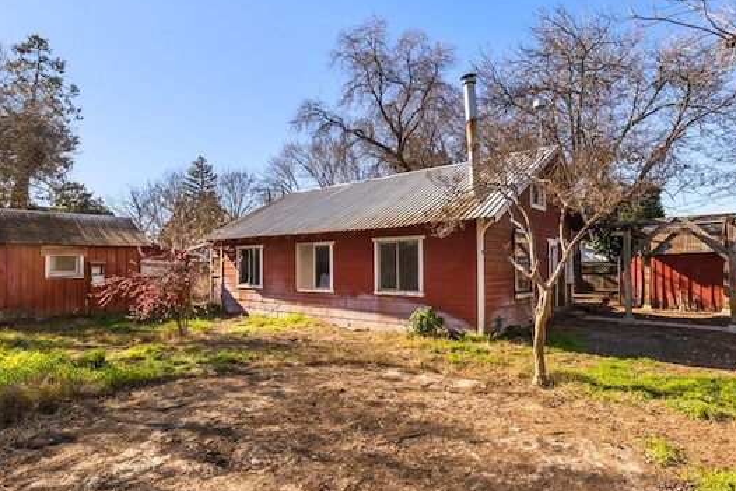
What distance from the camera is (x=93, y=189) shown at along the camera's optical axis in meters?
28.1

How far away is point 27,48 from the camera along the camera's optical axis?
2567cm

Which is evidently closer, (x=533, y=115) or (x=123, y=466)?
(x=123, y=466)

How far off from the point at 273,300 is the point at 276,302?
5.8 inches

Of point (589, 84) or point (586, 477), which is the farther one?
point (589, 84)

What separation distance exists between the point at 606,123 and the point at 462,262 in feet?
27.3

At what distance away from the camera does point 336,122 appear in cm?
2630

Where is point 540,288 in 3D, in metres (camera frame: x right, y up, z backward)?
(2.42, -0.61, -6.28)

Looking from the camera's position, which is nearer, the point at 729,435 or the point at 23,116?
the point at 729,435

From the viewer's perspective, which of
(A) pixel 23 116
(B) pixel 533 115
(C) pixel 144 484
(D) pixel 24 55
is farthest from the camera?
(D) pixel 24 55

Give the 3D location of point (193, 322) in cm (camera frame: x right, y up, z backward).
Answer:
(-503, -223, -1313)

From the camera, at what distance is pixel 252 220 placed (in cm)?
1632

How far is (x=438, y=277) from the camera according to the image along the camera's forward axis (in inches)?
406

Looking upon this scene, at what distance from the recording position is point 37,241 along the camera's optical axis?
1371cm

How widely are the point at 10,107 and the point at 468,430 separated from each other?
45.4 ft

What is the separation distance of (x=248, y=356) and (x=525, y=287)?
7.10m

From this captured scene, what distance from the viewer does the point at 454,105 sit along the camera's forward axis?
80.2 feet

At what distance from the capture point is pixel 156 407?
17.8 feet

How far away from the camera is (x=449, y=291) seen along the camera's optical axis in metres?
10.1

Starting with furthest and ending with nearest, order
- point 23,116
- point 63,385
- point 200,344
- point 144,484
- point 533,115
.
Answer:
point 533,115 > point 23,116 > point 200,344 > point 63,385 > point 144,484

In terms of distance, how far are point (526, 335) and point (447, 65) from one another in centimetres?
1913

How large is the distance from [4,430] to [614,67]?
18.9 m

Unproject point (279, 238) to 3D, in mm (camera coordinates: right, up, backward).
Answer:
(-2680, 207, -13768)
